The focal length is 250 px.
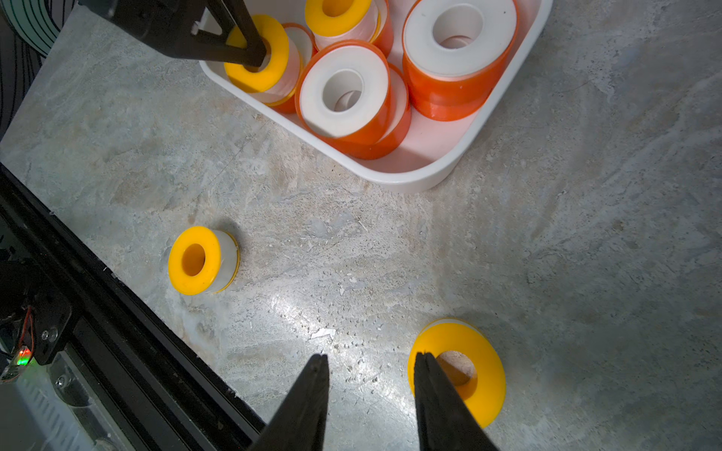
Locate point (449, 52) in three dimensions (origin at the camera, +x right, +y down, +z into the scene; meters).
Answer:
(0.052, -0.099, 0.158)

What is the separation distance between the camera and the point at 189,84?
302mm

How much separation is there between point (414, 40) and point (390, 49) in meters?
0.07

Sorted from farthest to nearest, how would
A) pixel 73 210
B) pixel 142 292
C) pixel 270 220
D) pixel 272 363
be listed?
pixel 73 210 > pixel 142 292 > pixel 270 220 > pixel 272 363

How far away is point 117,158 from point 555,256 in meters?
0.47

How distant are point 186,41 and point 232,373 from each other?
0.24 m

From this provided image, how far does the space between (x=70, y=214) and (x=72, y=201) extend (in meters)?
0.02

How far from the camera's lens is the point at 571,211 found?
0.17 m

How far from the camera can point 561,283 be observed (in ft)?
0.55

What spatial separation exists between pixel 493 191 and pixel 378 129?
9.5 centimetres

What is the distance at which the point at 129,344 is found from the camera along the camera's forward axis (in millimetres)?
260

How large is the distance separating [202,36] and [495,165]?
0.710 ft

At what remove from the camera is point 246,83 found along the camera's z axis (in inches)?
7.97

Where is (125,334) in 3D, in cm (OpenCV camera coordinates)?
(-25.4, 11.0, 26.8)

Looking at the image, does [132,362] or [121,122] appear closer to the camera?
[132,362]

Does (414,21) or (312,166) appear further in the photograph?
(312,166)

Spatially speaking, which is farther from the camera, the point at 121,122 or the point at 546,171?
the point at 121,122

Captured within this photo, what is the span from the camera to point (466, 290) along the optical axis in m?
0.18

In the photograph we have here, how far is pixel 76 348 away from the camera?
0.28 m

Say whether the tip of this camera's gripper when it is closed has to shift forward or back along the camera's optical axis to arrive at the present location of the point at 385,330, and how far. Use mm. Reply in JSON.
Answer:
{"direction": "forward", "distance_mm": 99}

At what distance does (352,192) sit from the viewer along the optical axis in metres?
0.22

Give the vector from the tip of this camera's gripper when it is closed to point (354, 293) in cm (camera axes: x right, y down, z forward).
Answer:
(-0.9, 0.3, 11.0)

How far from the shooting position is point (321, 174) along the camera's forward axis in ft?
0.76

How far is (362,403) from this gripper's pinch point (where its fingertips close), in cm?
12.2

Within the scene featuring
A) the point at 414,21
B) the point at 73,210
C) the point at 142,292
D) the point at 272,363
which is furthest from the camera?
the point at 73,210

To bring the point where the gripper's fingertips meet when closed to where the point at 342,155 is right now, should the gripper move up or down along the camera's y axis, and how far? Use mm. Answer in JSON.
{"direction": "up", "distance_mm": 89}

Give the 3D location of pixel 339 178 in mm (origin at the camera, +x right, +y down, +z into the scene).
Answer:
(-23, -37, 226)
